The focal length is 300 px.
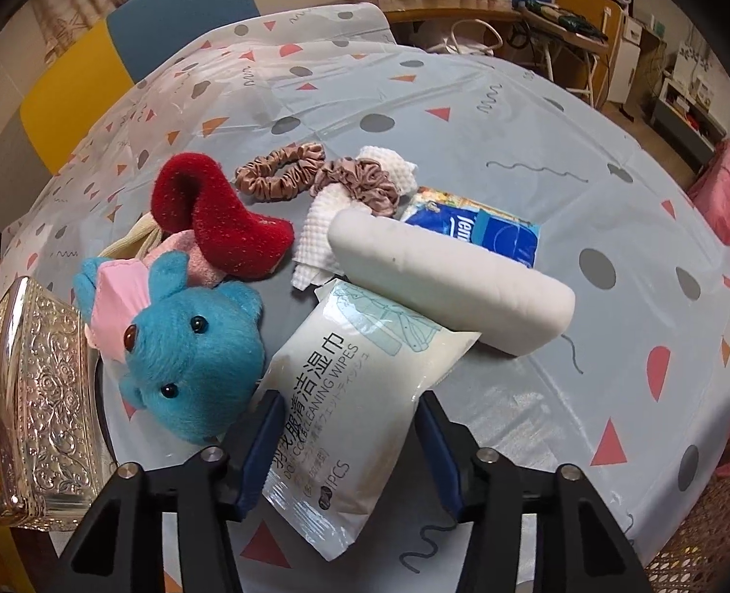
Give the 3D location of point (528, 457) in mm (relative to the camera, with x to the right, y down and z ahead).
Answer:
(80, 75, 112)

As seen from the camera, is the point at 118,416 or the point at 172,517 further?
the point at 118,416

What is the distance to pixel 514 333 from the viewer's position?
0.332 ft

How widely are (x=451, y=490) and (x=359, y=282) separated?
0.09 metres

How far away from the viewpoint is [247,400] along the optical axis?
0.411 feet

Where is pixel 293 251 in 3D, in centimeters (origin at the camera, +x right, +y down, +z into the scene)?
(-4.5, -2.9, 18.5)

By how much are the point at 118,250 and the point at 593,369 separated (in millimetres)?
338

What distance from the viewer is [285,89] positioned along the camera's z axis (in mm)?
287

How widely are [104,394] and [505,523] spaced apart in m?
0.25

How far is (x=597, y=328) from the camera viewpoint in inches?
5.31

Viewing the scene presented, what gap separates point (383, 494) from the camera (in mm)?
116

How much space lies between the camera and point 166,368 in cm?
9.7

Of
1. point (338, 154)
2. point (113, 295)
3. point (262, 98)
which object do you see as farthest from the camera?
point (262, 98)

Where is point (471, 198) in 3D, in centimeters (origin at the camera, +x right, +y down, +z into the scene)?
(7.2, -6.7, 18.6)

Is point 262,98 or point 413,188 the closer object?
point 413,188

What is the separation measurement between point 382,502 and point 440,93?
349 millimetres

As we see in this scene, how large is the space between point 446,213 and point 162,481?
165 mm

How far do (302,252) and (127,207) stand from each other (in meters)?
0.27

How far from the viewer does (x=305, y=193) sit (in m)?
0.21

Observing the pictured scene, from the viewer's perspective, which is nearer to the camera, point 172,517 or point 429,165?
point 172,517

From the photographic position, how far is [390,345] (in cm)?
10.8

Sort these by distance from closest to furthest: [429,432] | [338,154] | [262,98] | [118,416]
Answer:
[429,432], [118,416], [338,154], [262,98]

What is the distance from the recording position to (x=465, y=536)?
0.10 metres
